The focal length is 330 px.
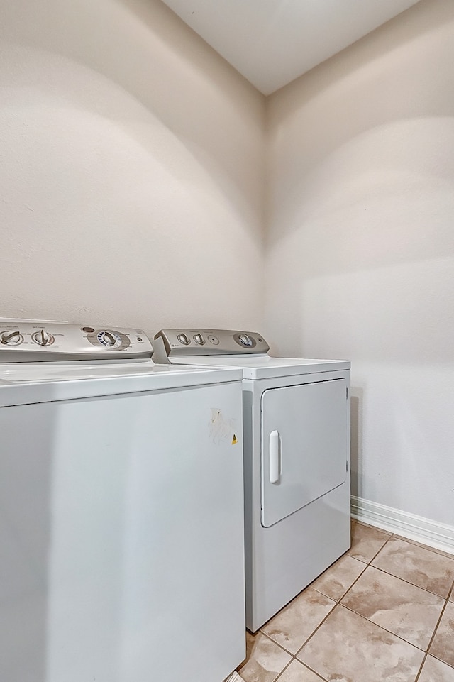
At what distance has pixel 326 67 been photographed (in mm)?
1892

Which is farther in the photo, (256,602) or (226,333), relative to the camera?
(226,333)

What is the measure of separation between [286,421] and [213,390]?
38 centimetres

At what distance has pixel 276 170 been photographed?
215cm

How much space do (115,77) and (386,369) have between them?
1799 mm

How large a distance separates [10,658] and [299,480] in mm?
871

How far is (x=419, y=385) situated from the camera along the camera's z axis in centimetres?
155

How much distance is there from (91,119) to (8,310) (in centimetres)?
84

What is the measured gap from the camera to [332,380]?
135 cm

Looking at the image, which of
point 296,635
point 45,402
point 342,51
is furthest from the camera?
point 342,51

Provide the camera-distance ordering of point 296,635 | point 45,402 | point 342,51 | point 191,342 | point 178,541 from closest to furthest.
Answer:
point 45,402 < point 178,541 < point 296,635 < point 191,342 < point 342,51

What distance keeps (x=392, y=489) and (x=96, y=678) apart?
4.76 ft

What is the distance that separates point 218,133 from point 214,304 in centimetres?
95

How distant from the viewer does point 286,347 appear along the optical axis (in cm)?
209

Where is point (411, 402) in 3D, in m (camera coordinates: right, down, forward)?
(0.87, 0.29, 1.58)

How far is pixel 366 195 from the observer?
1.72 metres

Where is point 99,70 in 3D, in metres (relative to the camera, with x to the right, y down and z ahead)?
(-0.52, -1.10, 1.36)

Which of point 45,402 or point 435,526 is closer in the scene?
point 45,402

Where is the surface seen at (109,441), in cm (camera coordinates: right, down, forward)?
(-23, 20, 65)

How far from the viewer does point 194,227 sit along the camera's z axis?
5.72ft

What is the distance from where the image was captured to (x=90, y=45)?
4.38 feet

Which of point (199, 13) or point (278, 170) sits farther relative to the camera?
point (278, 170)

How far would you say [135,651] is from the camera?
2.26ft
